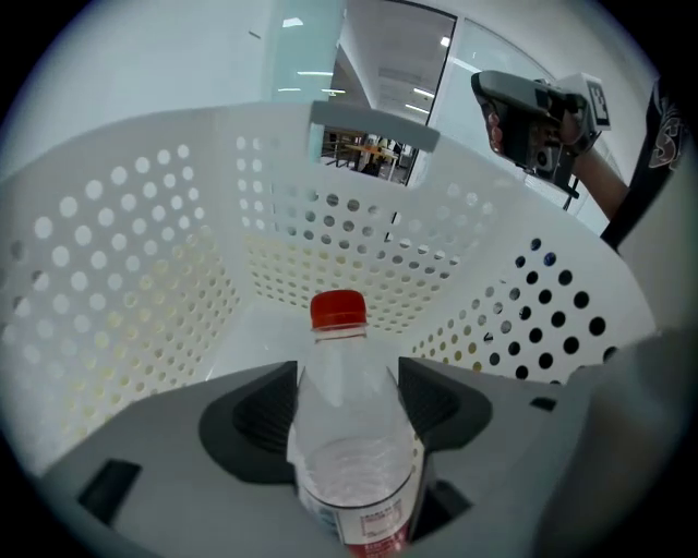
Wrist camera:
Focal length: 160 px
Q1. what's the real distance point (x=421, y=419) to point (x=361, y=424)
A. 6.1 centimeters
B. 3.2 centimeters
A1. B

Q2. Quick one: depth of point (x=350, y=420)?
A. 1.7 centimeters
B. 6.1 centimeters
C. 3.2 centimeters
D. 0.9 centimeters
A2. B

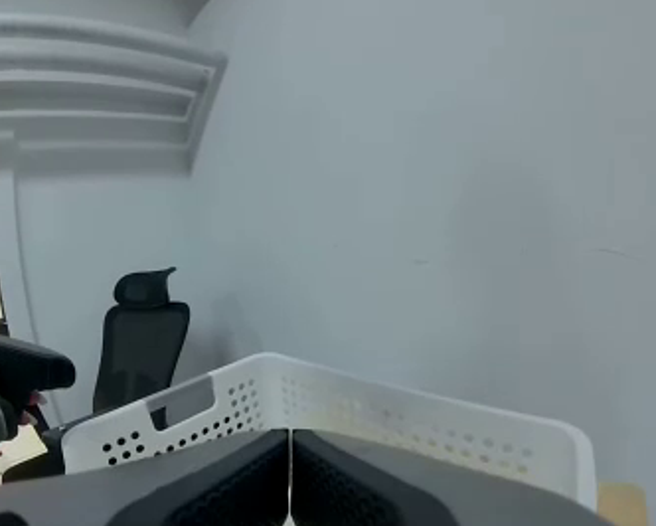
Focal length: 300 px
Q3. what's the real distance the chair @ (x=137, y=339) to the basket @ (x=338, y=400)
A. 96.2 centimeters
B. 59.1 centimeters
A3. A

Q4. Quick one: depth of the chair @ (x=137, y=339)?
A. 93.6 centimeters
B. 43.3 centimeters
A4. A

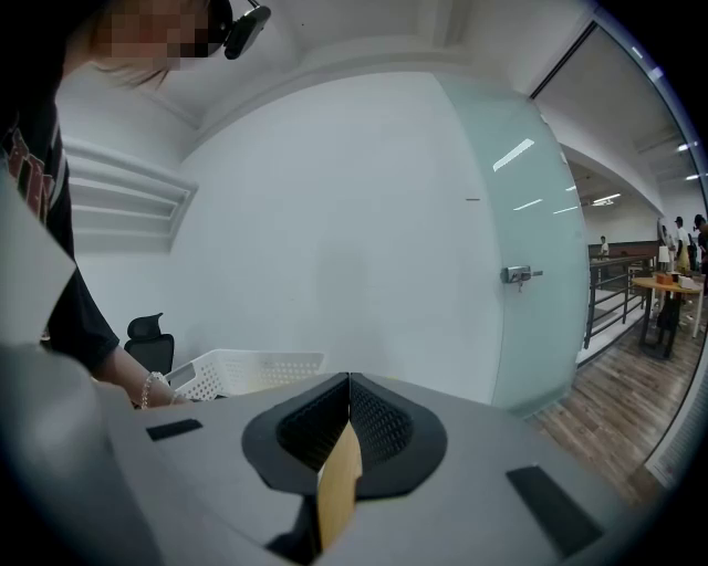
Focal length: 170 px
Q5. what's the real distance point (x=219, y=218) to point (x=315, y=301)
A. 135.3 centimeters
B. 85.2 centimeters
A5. B

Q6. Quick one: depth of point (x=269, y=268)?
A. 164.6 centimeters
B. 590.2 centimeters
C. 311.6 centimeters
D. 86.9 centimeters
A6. D

